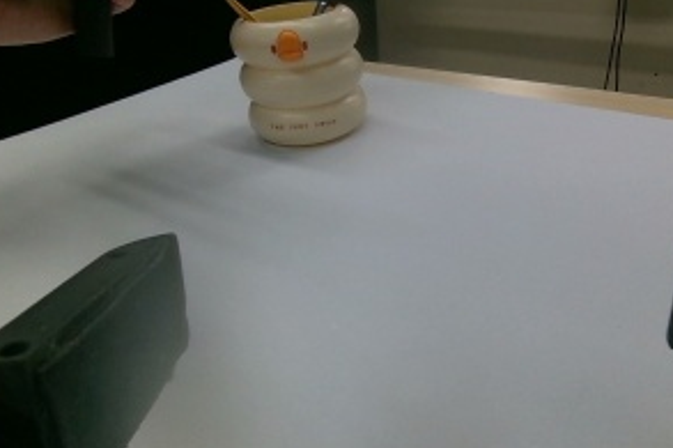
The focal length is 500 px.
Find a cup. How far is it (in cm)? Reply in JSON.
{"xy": [297, 74], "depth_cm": 37.5}
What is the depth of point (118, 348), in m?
0.068
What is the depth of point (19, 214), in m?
0.365
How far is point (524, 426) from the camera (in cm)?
18.2
